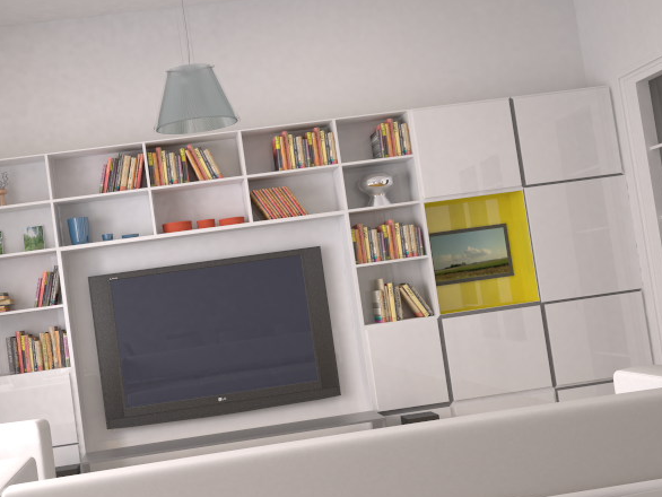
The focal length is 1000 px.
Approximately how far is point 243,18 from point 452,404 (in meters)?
3.17

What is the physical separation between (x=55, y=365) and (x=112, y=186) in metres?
1.28

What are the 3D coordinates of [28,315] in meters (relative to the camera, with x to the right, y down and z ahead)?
(-2.12, 0.47, 6.90)

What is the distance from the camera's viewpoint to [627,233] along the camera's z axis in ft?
23.9

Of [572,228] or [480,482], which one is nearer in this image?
[480,482]

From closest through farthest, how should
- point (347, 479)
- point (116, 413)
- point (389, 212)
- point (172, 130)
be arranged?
point (347, 479) → point (172, 130) → point (116, 413) → point (389, 212)

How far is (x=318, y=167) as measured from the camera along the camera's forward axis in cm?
700

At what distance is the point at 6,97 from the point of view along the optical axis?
7047 mm

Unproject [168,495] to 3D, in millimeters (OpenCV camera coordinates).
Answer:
(-485, 738, 2972)

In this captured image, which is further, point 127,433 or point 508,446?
point 127,433

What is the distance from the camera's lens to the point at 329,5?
7.46 metres

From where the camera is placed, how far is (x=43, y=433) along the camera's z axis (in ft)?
16.7

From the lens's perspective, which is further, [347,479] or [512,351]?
[512,351]

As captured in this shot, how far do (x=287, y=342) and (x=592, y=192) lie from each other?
241 cm

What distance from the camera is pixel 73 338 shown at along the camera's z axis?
682 centimetres

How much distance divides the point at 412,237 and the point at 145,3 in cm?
253

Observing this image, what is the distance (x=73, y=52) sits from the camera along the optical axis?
23.4 ft

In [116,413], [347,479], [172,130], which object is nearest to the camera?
[347,479]

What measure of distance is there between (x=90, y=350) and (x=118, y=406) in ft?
1.43

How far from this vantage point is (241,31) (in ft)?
24.1

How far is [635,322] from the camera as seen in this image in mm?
7268

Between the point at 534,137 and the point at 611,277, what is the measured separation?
3.70ft

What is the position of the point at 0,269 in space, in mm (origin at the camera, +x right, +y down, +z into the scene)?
(-2322, 148, 6888)
